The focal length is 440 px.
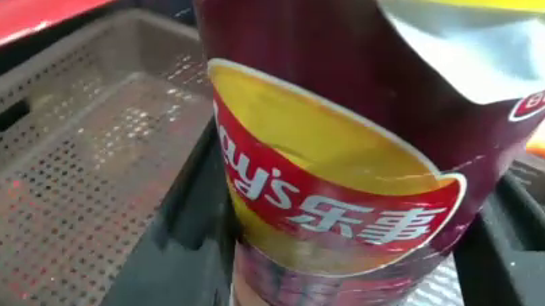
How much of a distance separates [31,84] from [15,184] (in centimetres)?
10.4

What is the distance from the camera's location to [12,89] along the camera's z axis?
0.459 m

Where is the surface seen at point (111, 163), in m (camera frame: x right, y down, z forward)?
(-0.174, 0.011, 0.495)

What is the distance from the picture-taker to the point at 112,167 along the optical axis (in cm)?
49.3

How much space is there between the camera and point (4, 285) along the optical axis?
0.403 m

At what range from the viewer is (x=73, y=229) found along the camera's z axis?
442 millimetres

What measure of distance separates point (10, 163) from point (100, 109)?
111 mm

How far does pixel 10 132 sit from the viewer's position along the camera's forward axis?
0.471 m

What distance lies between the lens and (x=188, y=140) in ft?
1.719

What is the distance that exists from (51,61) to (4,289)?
23.1cm

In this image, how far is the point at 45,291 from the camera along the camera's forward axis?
1.323 feet

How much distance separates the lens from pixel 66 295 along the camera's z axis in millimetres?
401

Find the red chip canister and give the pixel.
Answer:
(337, 159)

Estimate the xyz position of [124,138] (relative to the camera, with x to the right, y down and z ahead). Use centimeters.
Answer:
(-16.8, -1.8, 52.0)
